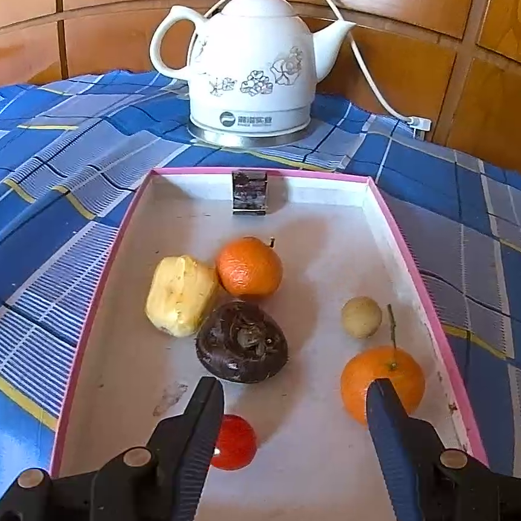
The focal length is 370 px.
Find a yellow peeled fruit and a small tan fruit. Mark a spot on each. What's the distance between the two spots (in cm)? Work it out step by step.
Yellow peeled fruit: at (183, 288), depth ≈ 19.6 cm
Small tan fruit: at (361, 315), depth ≈ 20.8 cm
Offset across the image ≈ 10.0 cm
Depth offset = 20.8 − 19.6 = 1.2 cm
Total distance = √(offset across the image² + depth offset²) = √(10.0² + 1.2²) = 10.1 cm
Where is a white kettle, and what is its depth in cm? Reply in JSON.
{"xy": [254, 70], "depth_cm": 33.0}
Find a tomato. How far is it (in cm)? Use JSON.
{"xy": [237, 438], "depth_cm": 14.5}
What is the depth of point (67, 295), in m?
0.216
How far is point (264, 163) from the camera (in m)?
0.362
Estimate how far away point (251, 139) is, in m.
0.386
